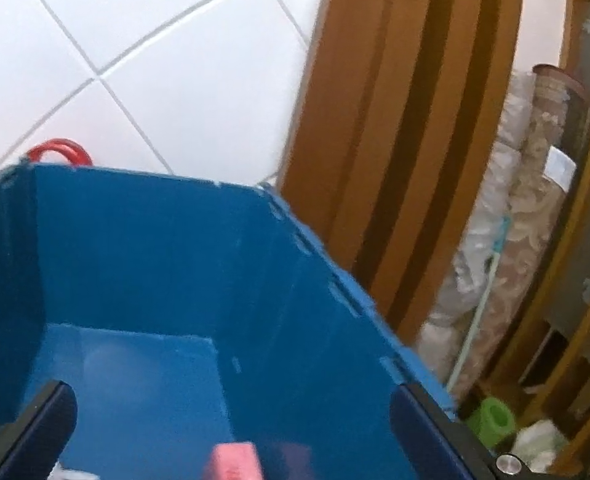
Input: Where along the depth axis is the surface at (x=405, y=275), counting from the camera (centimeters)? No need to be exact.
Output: 95
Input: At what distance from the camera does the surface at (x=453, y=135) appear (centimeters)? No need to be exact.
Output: 82
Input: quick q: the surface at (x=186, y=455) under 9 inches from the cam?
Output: no
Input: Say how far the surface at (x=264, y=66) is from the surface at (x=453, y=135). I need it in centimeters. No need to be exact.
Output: 46
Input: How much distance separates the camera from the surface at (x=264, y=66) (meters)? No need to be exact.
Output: 0.77
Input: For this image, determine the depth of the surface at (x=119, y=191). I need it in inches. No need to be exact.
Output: 21
